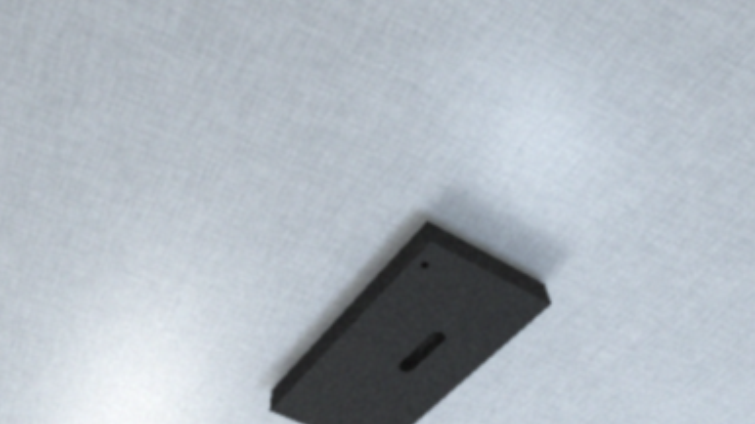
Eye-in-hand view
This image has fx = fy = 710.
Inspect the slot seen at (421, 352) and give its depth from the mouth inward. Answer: 0.7 centimeters
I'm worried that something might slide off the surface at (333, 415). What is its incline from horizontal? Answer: 0 deg
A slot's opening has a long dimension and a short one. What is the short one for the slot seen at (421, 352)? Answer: 0.9 centimeters
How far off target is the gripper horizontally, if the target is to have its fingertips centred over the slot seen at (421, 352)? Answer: 19.6 centimeters
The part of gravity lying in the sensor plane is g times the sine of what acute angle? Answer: 38 deg
